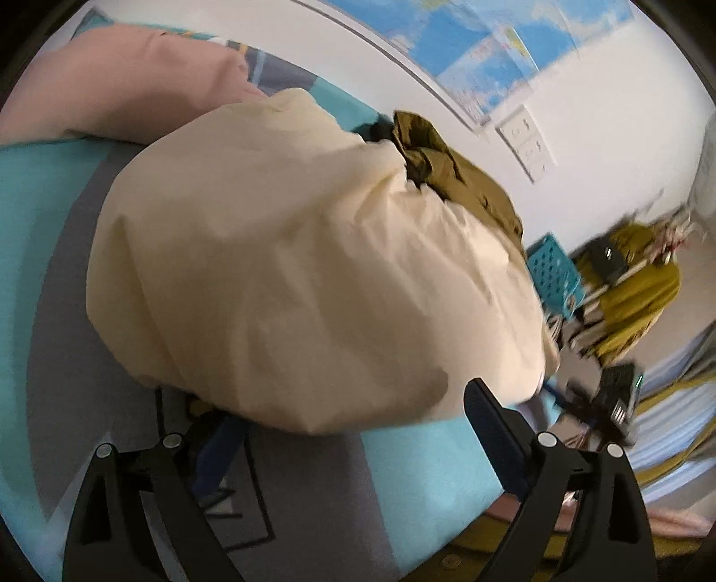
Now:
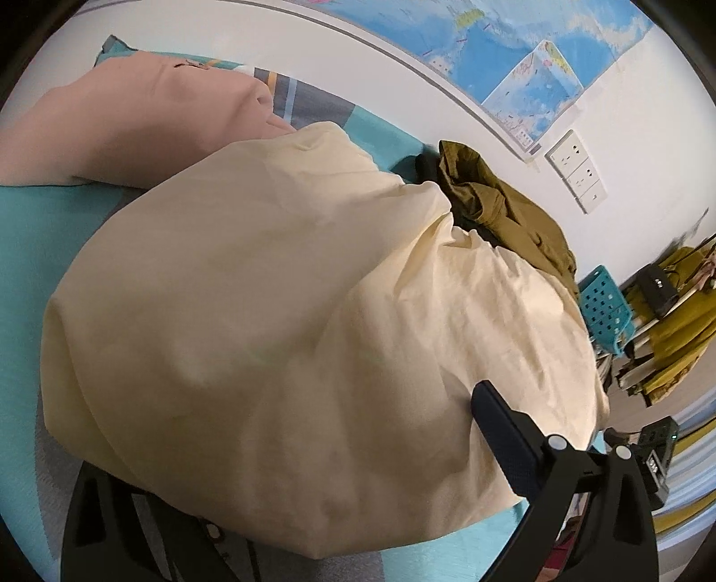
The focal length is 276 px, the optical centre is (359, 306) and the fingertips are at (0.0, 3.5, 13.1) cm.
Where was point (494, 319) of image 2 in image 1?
[443, 250]
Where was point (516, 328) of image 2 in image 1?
[464, 259]
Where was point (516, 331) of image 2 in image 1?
[464, 260]
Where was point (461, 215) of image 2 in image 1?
[412, 175]
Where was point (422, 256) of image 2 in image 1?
[378, 197]
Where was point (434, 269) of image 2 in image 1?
[389, 208]
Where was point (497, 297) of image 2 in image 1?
[446, 234]
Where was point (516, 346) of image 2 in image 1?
[461, 268]
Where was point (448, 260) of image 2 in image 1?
[401, 203]
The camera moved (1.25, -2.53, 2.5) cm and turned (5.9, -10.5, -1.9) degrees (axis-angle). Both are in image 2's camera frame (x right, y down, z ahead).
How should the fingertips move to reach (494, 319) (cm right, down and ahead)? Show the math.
Match in image 1: (443, 250)
Lens distortion: too large to triangulate
Estimated depth ≈ 14.3 cm
Right of the camera ≈ 7.6 cm
Down from the camera ≈ 0.7 cm
Offset = (right, down, depth) - fingertips = (7.6, 0.7, 14.3) - (0.0, 3.5, 13.1) = (7.6, -2.8, 1.2) cm
Is that point where the fingertips would close? no
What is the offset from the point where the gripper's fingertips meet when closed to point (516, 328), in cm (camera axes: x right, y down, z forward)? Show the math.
Match in image 1: (464, 259)
Lens distortion: too large to triangulate
Estimated depth ≈ 14.4 cm
Right of the camera ≈ 9.3 cm
Down from the camera ≈ 1.3 cm
Offset = (right, down, depth) - fingertips = (9.3, 1.3, 14.4) - (0.0, 3.5, 13.1) = (9.3, -2.2, 1.3) cm
Is that point where the fingertips would close? no
